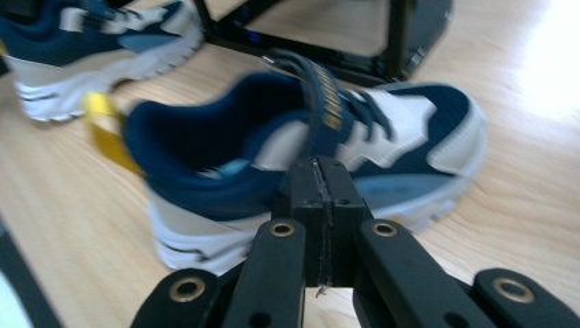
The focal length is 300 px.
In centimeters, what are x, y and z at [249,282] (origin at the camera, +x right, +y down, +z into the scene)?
(-0.7, 2.2, 5.5)

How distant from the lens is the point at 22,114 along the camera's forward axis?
0.364m

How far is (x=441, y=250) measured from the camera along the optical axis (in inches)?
6.87

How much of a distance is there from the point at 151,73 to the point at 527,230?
1.266ft

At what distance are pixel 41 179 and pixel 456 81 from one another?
0.393 metres

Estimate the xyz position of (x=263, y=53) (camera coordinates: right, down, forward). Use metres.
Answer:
(-0.029, -0.123, 0.335)

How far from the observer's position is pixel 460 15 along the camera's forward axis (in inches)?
12.52

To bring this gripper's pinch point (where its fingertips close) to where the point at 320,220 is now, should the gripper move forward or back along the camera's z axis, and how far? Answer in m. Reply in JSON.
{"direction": "back", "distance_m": 0.035}

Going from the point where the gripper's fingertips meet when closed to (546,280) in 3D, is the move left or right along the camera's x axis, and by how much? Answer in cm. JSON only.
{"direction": "right", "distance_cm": 12.7}

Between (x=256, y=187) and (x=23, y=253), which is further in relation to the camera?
(x=23, y=253)

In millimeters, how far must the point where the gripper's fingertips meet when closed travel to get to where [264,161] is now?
21

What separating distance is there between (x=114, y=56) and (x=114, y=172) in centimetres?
14.5

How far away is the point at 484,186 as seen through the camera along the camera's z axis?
0.194 meters

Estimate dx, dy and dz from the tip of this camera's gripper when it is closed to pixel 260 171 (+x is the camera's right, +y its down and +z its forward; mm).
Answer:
(-20, -3, 7)

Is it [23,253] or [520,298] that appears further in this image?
[23,253]

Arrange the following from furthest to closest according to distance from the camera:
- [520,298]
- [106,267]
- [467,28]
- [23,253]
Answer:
[467,28] → [23,253] → [106,267] → [520,298]

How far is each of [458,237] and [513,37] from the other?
8.79 inches

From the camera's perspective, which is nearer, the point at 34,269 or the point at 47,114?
the point at 34,269

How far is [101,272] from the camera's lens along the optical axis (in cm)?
20.8

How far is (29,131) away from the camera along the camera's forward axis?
0.337 metres

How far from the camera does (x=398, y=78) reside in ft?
0.843

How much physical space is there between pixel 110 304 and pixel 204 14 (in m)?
0.324

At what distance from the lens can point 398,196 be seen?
15.3cm

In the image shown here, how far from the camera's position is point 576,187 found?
0.183 metres

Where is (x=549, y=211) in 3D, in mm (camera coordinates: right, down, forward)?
(156, 29, 177)

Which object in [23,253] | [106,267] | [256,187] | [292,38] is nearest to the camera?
[256,187]

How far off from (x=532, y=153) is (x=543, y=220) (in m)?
0.052
